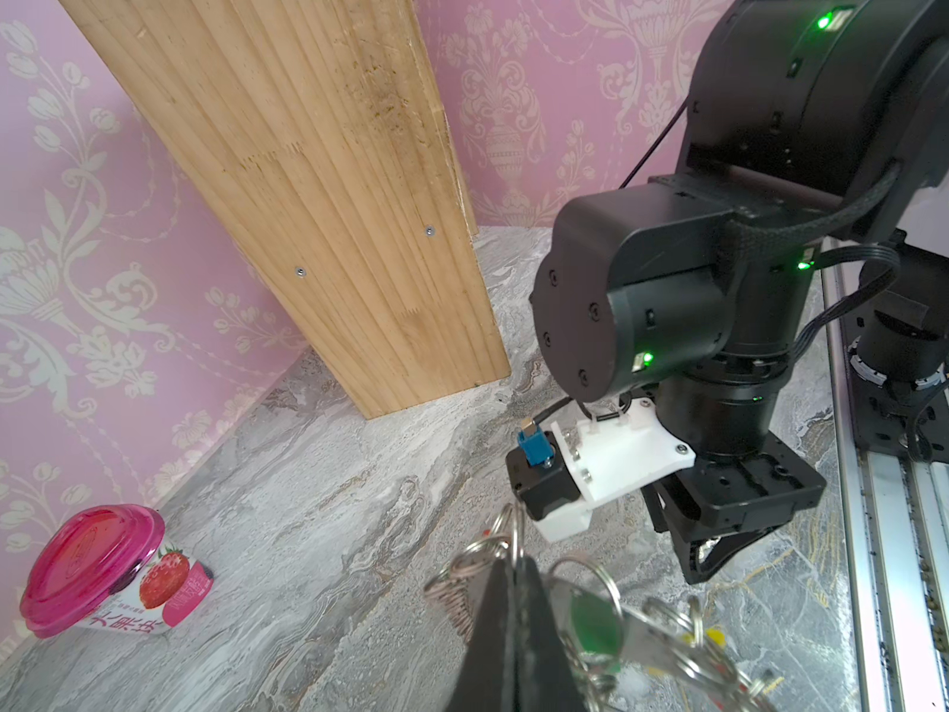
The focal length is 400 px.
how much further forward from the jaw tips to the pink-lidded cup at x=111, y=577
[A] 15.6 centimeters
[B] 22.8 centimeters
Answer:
A
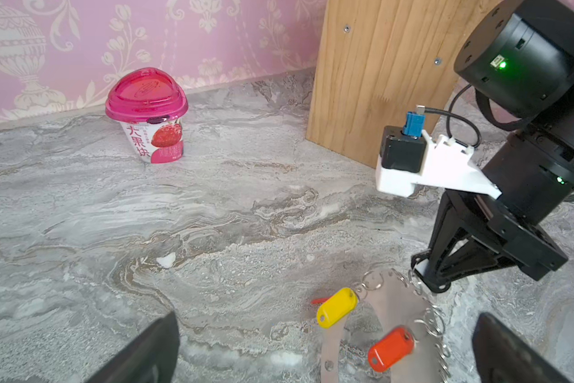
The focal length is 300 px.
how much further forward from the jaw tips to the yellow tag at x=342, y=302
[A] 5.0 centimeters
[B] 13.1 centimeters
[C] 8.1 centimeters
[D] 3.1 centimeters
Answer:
B
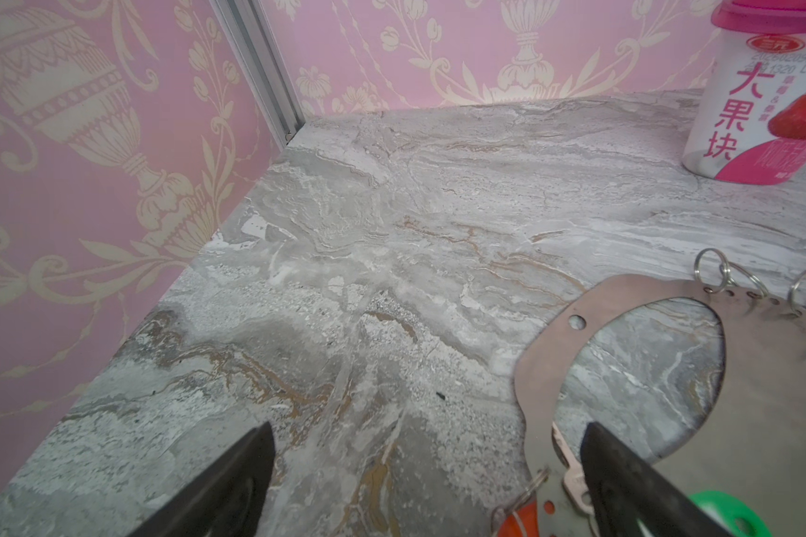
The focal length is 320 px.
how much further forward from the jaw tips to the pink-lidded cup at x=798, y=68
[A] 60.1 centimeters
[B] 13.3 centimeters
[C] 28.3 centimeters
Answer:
B
